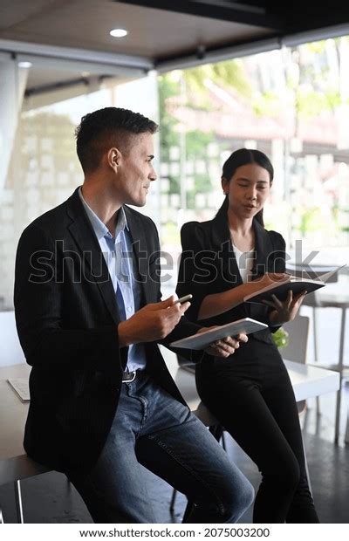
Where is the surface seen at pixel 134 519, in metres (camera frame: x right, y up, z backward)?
(-0.10, -0.62, -1.66)

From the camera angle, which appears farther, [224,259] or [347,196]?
[347,196]

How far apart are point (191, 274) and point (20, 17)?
9.08 feet

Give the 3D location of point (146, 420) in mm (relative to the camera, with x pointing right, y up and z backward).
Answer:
(-80, -424, -1878)

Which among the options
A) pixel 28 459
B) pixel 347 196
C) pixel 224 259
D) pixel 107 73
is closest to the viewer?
pixel 28 459

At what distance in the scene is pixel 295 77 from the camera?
193 inches

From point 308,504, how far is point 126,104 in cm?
448

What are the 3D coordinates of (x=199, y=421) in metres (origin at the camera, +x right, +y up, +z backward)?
(0.07, -0.45, -1.99)

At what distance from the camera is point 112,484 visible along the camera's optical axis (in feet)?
5.46

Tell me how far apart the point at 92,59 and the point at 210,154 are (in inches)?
64.4

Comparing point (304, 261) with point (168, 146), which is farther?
point (168, 146)

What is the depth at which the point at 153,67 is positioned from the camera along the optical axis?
5.98 meters

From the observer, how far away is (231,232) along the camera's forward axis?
253cm

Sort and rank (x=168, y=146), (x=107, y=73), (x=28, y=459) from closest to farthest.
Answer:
1. (x=28, y=459)
2. (x=107, y=73)
3. (x=168, y=146)

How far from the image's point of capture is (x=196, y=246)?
245 centimetres

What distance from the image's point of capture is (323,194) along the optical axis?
16.1ft

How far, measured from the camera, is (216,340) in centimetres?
199

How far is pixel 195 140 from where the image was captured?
6688 mm

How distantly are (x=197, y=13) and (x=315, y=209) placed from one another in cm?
164

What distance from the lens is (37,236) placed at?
1.74m

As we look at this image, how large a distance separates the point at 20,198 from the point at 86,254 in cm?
360

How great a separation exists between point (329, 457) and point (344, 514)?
676 mm

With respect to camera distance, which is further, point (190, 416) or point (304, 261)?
point (304, 261)
